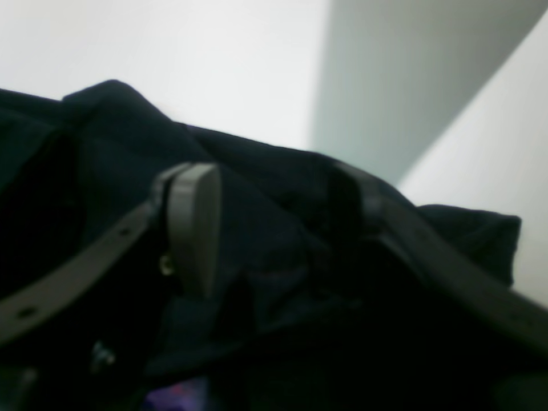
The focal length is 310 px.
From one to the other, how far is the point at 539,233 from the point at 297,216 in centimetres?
19.6

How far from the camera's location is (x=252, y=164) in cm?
19.5

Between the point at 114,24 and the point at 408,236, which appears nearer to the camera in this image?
the point at 408,236

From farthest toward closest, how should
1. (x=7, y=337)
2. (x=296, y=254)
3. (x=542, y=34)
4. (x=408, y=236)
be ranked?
1. (x=542, y=34)
2. (x=296, y=254)
3. (x=408, y=236)
4. (x=7, y=337)

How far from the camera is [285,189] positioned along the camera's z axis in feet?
0.632

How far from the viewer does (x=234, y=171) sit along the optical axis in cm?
19.2

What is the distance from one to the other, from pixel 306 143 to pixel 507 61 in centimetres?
18.0

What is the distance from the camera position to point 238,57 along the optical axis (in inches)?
9.35

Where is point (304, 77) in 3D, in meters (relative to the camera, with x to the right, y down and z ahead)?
(0.023, -0.098, 0.239)

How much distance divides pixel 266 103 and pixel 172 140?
0.081 m

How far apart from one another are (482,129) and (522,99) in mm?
44

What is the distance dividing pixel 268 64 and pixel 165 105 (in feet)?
0.275

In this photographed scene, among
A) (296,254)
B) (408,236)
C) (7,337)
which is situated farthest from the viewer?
(296,254)

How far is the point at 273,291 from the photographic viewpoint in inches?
7.02

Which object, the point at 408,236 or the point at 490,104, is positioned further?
the point at 490,104

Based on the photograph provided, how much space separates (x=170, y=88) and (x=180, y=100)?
1.1cm

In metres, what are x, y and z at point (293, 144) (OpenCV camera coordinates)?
(0.014, -0.045, 0.232)

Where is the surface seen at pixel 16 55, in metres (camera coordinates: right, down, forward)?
(-0.190, -0.111, 0.226)

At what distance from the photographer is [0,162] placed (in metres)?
0.168

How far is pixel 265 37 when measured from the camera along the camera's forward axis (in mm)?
240

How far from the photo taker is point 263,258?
182 mm

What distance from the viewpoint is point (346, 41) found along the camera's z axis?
0.802 feet
